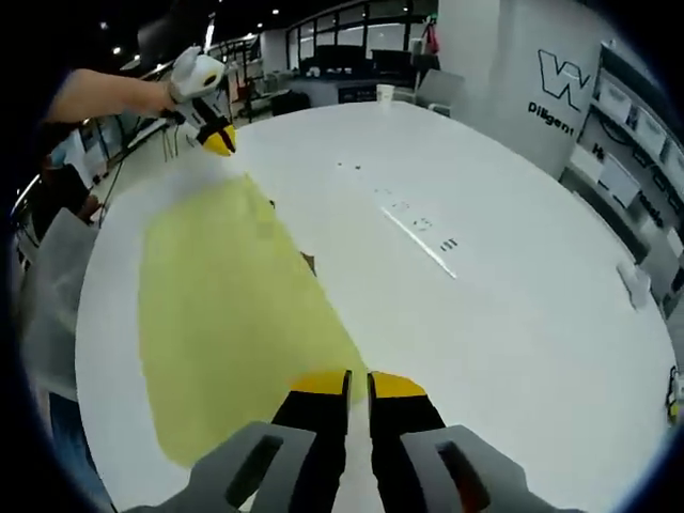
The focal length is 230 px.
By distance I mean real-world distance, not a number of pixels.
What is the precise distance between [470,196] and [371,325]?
0.898 ft

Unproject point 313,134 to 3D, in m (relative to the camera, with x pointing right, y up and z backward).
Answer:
(-0.097, 0.316, -0.464)

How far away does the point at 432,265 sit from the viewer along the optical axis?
23.1cm

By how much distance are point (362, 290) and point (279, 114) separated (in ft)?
9.469

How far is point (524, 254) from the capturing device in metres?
0.248

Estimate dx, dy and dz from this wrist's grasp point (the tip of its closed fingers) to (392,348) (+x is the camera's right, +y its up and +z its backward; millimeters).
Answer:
(20, -12, -49)

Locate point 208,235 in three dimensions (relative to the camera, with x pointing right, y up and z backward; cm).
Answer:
(-18.6, 4.1, -24.4)

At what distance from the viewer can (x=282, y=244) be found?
0.240 meters

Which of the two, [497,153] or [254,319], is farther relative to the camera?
[497,153]

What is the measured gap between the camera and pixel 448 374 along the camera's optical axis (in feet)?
0.532

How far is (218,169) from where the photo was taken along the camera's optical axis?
36.9cm

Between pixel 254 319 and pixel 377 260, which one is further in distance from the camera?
pixel 377 260

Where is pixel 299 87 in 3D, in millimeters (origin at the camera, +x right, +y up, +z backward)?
(-629, 2063, -1922)

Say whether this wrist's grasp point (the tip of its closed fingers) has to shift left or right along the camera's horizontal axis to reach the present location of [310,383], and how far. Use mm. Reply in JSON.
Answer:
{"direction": "left", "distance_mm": 31}

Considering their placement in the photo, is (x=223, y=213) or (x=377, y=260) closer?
(x=377, y=260)

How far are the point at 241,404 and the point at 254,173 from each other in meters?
0.353

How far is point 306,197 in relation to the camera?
298mm

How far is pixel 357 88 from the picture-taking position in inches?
65.36

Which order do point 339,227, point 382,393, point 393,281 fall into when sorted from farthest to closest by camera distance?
point 339,227
point 393,281
point 382,393

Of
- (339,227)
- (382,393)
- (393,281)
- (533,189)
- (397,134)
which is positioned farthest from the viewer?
(397,134)

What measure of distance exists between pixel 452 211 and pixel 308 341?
253mm

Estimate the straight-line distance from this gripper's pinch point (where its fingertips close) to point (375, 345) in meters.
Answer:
0.052

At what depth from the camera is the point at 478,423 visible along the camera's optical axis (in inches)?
5.23

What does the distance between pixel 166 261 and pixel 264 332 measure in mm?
182

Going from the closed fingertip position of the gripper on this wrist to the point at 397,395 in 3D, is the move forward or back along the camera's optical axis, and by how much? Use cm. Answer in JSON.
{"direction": "back", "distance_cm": 4.7}

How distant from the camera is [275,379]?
0.152 metres

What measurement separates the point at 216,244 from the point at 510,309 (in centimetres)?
34.2
